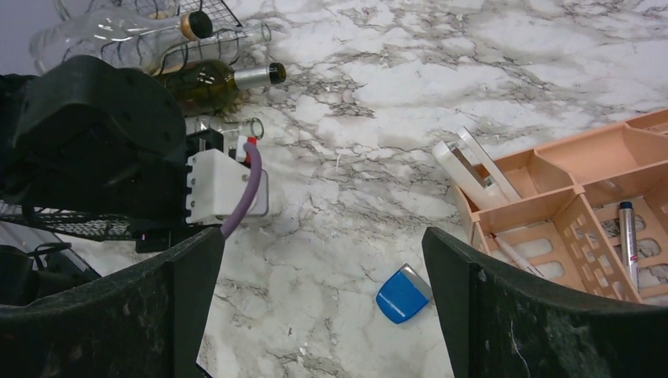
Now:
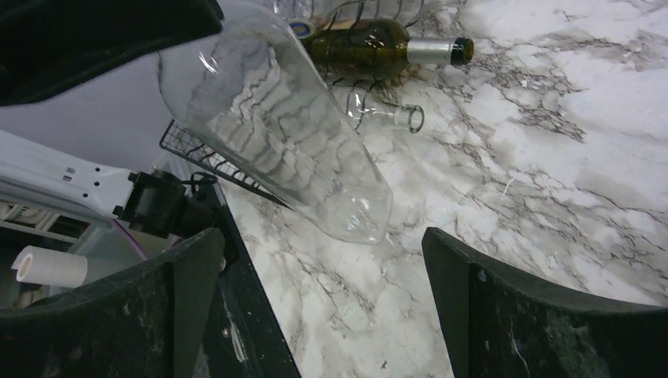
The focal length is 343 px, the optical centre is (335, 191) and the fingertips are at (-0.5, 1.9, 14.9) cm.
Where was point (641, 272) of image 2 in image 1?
[428, 185]
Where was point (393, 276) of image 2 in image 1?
[275, 258]
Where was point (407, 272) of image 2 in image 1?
[286, 251]
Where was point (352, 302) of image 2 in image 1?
[248, 296]
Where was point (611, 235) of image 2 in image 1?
[407, 170]
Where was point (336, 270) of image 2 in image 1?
[226, 276]
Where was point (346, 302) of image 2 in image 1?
[243, 298]
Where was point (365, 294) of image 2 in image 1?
[257, 283]
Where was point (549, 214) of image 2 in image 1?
[369, 170]
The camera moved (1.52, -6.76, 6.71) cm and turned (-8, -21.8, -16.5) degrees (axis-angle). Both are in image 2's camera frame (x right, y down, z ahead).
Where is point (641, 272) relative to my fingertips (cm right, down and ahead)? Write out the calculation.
In image 1: (428, 185)
Lens distortion: small
With the camera's turn undone = (428, 185) rotated by (8, 21.8, 16.5) degrees = (598, 185)
Disparity in y = 185 - 272 = -87 px
Pixels from centre = 185 - 191 = -6 px
Depth = (focal length * move down - pixels from centre * move ahead) / disparity = (343 * (-6.76) - (-6) * 6.71) / (-87) = (-2318.68 - (-40.26)) / (-87) = -2278.42 / (-87) = 26.2 cm
Right of the camera ~ 23.7 cm
Down from the camera ~ 6.3 cm
From the fingertips = (right, down, depth) - fingertips = (23.7, 6.3, 26.2) - (-0.5, 1.9, 14.9) = (24.2, 4.4, 11.3) cm
Would the fingertips close on that exact spot? no
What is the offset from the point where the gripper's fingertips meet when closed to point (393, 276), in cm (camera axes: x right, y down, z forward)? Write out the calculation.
In image 1: (275, 258)
Lens distortion: small
With the camera's turn undone = (275, 258) rotated by (8, 21.8, 16.5) degrees = (396, 209)
Disparity in y = 209 - 276 = -67 px
Pixels from centre = 209 - 191 = 18 px
Depth = (focal length * move down - pixels from centre * move ahead) / disparity = (343 * (-6.76) - 18 * 6.71) / (-67) = (-2318.68 - 120.78) / (-67) = -2439.46 / (-67) = 36.4 cm
Right of the camera = (x - centre x) * depth / focal length = (393 - 335) * 36.4 / 343 = 6.2 cm
Down from the camera = (y - centre y) * depth / focal length = (276 - 191) * 36.4 / 343 = 9.0 cm
From the fingertips = (right, down, depth) - fingertips = (6.2, 9.0, 36.4) - (-0.5, 1.9, 14.9) = (6.7, 7.1, 21.5) cm
Would the fingertips close on that exact spot? no
